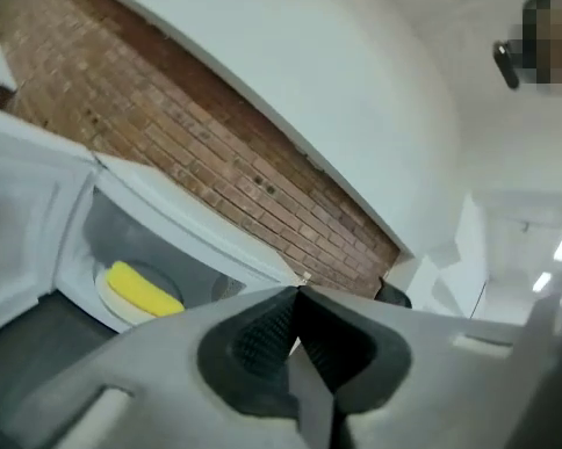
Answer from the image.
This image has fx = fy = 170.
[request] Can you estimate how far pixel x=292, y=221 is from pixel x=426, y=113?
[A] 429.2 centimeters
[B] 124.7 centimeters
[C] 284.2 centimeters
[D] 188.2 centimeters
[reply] B
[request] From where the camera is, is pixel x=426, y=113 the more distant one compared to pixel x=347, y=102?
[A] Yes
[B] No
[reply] A
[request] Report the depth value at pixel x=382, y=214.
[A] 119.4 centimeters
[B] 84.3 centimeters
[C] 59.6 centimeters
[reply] B
